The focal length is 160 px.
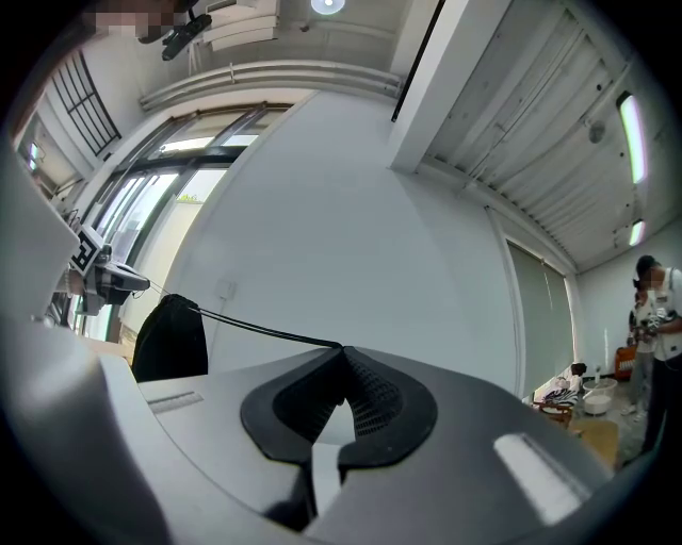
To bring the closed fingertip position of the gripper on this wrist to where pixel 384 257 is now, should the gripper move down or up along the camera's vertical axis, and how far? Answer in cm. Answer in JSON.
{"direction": "up", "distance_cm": 11.1}

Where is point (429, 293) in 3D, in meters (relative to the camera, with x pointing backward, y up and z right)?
(-0.818, -0.142, 0.483)

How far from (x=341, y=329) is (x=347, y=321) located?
1.72 inches

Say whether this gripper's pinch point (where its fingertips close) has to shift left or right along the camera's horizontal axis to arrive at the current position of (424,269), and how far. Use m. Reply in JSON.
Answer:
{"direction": "right", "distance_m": 0.480}

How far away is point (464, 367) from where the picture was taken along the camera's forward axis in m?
0.69

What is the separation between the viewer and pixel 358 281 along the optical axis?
770 millimetres

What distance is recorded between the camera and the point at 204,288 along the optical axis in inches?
24.55

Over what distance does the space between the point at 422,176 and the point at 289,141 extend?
3.903ft

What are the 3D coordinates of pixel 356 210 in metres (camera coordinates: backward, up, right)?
(-0.928, 0.346, 0.082)

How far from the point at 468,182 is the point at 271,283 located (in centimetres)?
177.6

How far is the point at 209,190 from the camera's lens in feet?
4.00

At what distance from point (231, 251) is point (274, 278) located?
10.88 inches

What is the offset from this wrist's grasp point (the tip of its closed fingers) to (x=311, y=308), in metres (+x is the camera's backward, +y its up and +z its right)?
(-0.581, -0.126, -0.130)

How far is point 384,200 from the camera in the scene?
100.2 cm

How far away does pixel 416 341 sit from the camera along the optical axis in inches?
27.90

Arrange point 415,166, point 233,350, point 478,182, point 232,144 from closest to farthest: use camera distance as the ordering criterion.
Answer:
point 233,350 → point 415,166 → point 478,182 → point 232,144

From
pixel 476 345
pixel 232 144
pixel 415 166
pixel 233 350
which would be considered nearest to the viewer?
pixel 233 350

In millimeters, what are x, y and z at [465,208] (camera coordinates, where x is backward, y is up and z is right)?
(-1197, 543, 1111)

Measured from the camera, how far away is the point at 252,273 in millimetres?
696

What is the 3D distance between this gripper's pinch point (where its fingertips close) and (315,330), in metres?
0.60

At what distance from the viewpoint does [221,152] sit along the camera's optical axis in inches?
50.24

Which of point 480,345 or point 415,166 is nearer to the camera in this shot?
point 480,345

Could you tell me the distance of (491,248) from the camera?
43.07 inches

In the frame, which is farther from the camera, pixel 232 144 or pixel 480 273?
pixel 232 144

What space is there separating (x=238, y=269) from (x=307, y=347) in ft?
1.59

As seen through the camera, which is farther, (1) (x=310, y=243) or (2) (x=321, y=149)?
(2) (x=321, y=149)

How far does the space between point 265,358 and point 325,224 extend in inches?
28.07
